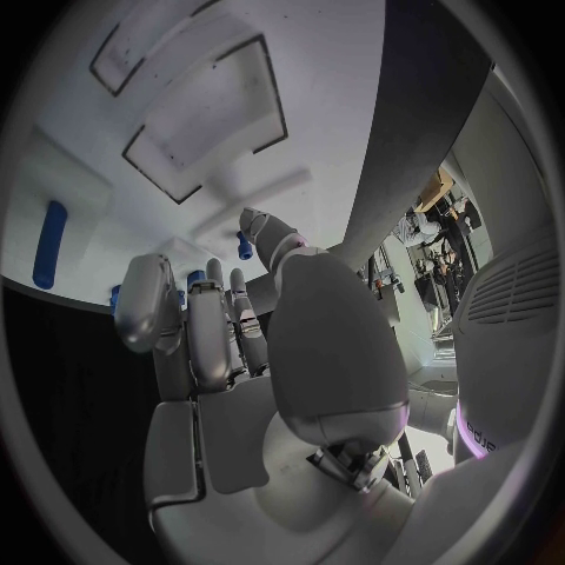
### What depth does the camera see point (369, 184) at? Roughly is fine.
Approx. 146 mm

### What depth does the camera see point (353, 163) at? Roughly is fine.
Approx. 110 mm

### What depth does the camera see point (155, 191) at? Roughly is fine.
Approx. 79 mm

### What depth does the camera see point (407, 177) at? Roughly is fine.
Approx. 143 mm

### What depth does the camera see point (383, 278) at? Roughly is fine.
Approx. 1490 mm

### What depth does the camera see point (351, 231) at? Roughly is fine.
Approx. 241 mm

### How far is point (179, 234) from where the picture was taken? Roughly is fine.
Approx. 122 mm

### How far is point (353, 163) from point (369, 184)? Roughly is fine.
Approx. 52 mm

